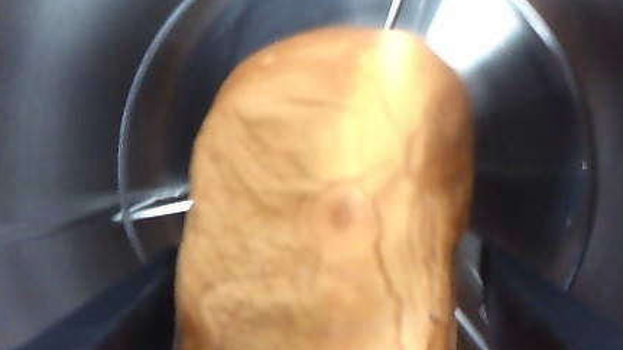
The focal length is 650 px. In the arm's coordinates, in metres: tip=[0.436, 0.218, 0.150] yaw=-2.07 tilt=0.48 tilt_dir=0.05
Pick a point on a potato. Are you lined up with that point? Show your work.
Potato: pixel (331, 162)
Spot straight below the gripper: (333, 267)
Error right in the picture ≈ 0.006 m
Error up in the picture ≈ 0.021 m
Picture right, in the arm's axes = (cos(yaw), sin(yaw)) = (cos(-2.07), sin(-2.07)) = (-0.479, -0.878)
Picture up, in the arm's axes = (-sin(yaw), cos(yaw)) = (0.878, -0.479)
Move = error right * picture right + error up * picture up = 0.006 * (-0.479, -0.878) + 0.021 * (0.878, -0.479) = (0.016, -0.015) m
New position = tip + move = (0.436, 0.218) + (0.016, -0.015) = (0.452, 0.203) m
Length of the move = sqrt(0.016^2 + (-0.015)^2) = 0.022 m
Lined up (within 0.02 m)? 0.022 >= 0.02, so no
